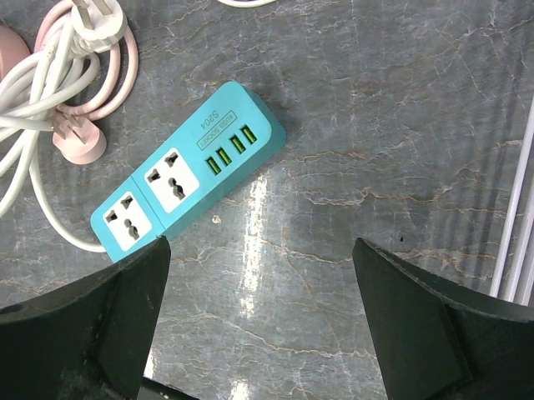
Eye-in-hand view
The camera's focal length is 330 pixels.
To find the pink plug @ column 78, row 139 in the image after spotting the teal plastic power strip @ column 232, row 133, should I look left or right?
Left.
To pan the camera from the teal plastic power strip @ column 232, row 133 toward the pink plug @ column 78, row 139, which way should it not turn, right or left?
Right.
